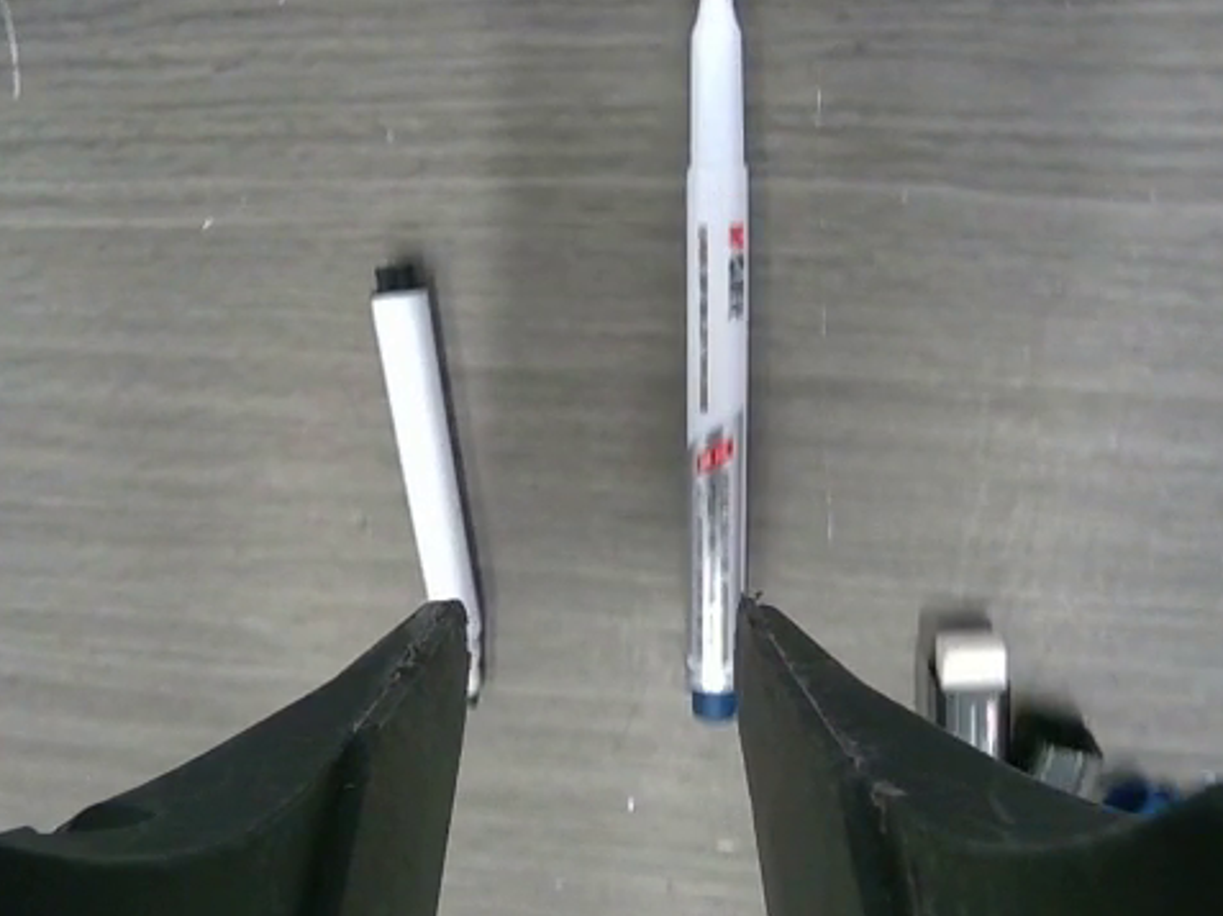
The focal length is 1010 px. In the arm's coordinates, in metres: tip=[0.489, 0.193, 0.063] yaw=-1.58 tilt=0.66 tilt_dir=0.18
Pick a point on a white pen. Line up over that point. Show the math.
White pen: at (714, 42)
Going straight down, the gripper lands at: (628, 540)
Error right in the image ≈ 0.015 m
Error up in the image ≈ 0.085 m
Image right, in the arm's axes = (cos(yaw), sin(yaw)) = (cos(-1.58), sin(-1.58)) = (-0.009, -1.000)
Image up, in the arm's axes = (-sin(yaw), cos(yaw)) = (1.000, -0.009)
Move = error right × image right + error up × image up = 0.015 × (-0.009, -1.000) + 0.085 × (1.000, -0.009) = (0.085, -0.016) m
Goal = tip + move = (0.489, 0.193) + (0.085, -0.016) = (0.574, 0.177) m
Length of the move = √(0.085² + (-0.016)²) = 0.086 m
Already lined up (within 0.02 m)? 0.086 ≥ 0.02, so no
